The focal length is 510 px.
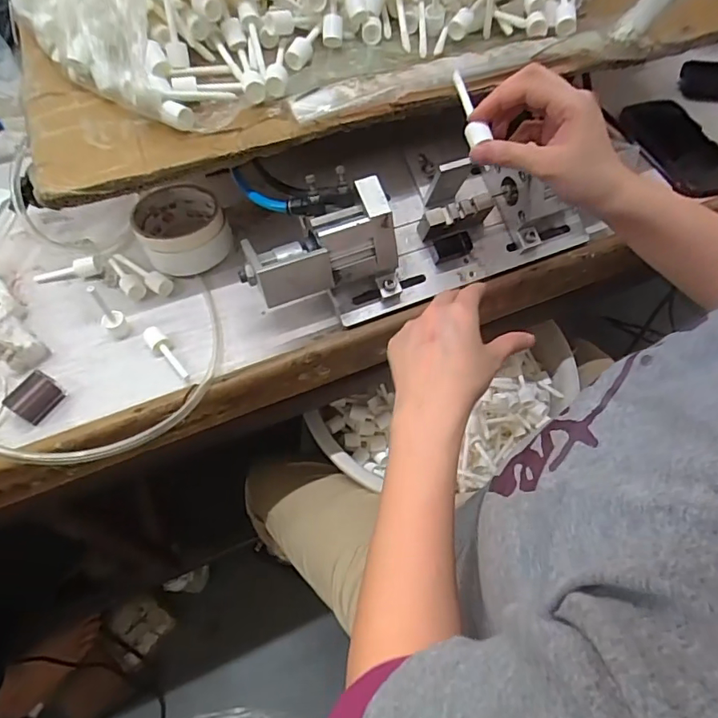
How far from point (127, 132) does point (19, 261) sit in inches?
8.30

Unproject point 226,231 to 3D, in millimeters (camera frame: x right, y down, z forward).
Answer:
(-138, -133, 532)

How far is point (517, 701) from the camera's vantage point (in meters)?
0.149

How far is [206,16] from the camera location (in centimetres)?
46.6

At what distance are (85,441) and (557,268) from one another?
47.6 cm

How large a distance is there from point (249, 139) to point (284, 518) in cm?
41.4

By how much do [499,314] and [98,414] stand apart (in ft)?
1.338

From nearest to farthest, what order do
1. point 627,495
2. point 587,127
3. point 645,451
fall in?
point 627,495
point 645,451
point 587,127

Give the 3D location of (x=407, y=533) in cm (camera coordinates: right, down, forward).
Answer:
(2.9, 10.5, 30.4)

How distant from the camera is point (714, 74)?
685 millimetres

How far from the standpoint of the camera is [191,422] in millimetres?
468

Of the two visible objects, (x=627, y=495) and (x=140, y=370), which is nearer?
(x=627, y=495)

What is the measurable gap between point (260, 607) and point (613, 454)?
995mm

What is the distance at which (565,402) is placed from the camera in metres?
0.643

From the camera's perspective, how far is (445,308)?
0.373 m

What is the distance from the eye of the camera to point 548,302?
581mm

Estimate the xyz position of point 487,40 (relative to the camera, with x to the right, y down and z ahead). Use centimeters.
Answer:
(12.4, -30.6, 48.9)

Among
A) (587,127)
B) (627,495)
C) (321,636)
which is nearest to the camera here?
(627,495)

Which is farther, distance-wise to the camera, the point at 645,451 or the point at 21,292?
the point at 21,292

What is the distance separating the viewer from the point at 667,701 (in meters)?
0.110

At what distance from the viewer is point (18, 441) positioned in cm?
42.9

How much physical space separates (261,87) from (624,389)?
14.97 inches

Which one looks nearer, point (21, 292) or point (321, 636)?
point (21, 292)
